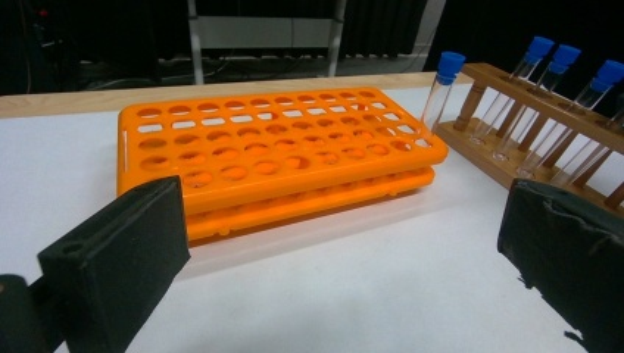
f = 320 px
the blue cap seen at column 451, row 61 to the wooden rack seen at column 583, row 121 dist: 0.12 meters
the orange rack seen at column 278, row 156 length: 0.24 meters
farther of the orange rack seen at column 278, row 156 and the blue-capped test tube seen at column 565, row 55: The blue-capped test tube
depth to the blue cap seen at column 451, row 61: 0.22 meters
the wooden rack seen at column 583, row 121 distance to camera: 0.25 meters
